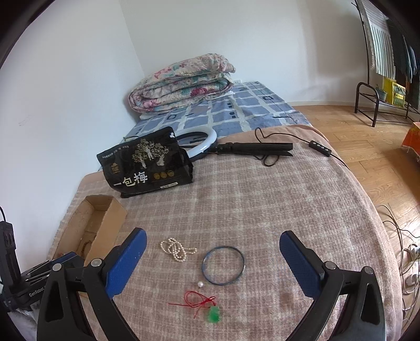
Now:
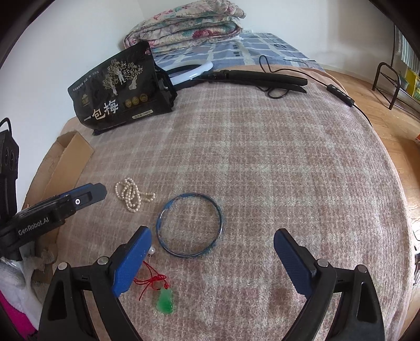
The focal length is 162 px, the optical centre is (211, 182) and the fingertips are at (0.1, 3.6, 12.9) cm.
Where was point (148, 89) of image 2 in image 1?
[174, 165]
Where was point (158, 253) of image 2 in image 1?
[205, 285]
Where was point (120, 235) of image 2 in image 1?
[173, 278]
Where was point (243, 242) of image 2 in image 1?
[259, 270]
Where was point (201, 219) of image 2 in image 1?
[231, 261]
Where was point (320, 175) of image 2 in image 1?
[302, 222]
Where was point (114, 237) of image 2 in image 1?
[167, 280]
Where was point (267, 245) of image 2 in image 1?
[273, 270]
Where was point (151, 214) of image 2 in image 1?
[195, 262]
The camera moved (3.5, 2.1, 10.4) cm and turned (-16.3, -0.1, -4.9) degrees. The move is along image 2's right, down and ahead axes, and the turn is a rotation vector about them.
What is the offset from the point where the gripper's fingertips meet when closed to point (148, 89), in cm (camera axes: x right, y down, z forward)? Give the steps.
In image 1: (174, 165)
Lens distortion: too large to triangulate
Estimated depth ≈ 23.4 cm
Right of the camera ≈ -11.0 cm
Down from the camera ≈ -16.3 cm
Offset = (right, down, depth) - fingertips = (-11.0, -16.3, 23.4) - (0.1, 3.6, 12.9) = (-11.1, -19.9, 10.5) cm
Would closing now pinch that exact spot? no
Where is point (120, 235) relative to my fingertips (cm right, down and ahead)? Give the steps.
In image 1: (173, 278)
Lens distortion: too large to triangulate
Estimated depth ≈ 16.5 cm
Right of the camera ≈ -10.9 cm
Down from the camera ≈ 6.4 cm
Offset = (right, down, depth) - fingertips = (-10.9, 6.4, 16.5) - (0.1, 3.6, 12.9) = (-11.0, 2.8, 3.6) cm
Would closing now pinch that exact spot? no
